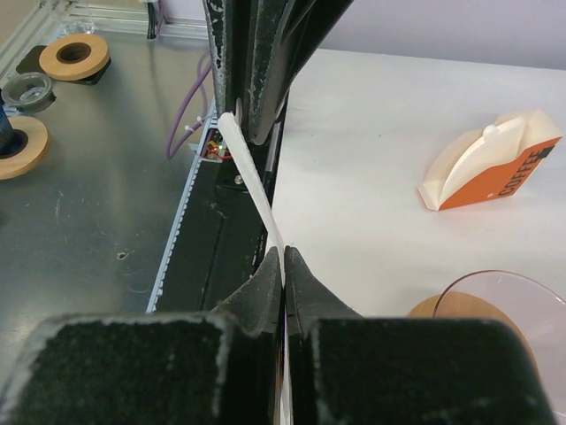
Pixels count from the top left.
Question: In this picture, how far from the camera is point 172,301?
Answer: 45.5 centimeters

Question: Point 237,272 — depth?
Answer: 47.5 centimeters

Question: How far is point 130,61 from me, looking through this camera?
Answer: 68.7 centimeters

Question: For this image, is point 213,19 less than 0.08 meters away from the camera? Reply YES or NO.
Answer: NO

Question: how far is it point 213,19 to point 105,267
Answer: 45.7 centimeters

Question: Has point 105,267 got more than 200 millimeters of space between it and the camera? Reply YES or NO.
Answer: YES

